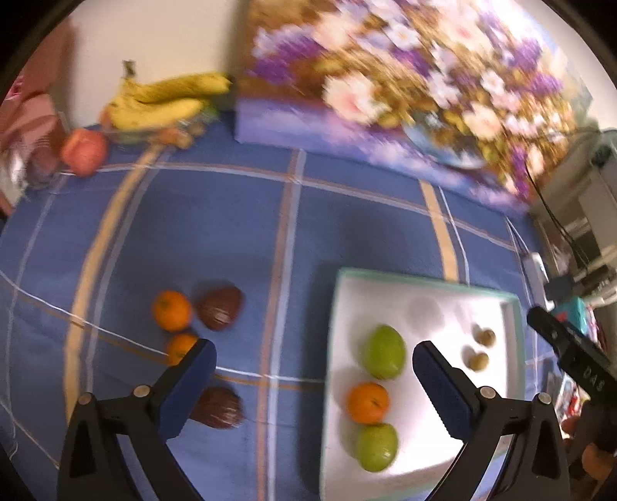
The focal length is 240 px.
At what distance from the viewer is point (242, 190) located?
26.4 cm

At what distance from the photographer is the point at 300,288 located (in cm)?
23.2

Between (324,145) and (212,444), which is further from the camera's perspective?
(324,145)

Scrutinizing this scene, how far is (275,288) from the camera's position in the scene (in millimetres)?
227

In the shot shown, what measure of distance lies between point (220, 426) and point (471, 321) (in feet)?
1.01

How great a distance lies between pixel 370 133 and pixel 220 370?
0.34 meters

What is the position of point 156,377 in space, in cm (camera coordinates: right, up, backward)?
(-14.5, -10.0, -17.0)

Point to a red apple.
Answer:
(83, 150)

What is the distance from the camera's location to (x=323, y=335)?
0.22 meters

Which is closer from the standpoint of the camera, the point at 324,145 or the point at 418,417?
the point at 418,417

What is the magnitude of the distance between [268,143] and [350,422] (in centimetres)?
36.3

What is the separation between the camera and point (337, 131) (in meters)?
0.29

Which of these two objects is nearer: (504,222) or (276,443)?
(276,443)

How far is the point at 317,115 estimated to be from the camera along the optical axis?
270 mm

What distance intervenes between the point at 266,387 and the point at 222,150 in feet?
1.00

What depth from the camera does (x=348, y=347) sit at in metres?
0.22

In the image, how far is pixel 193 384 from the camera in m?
0.08

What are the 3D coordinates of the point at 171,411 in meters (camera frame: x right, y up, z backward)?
(-0.048, -0.048, -0.060)
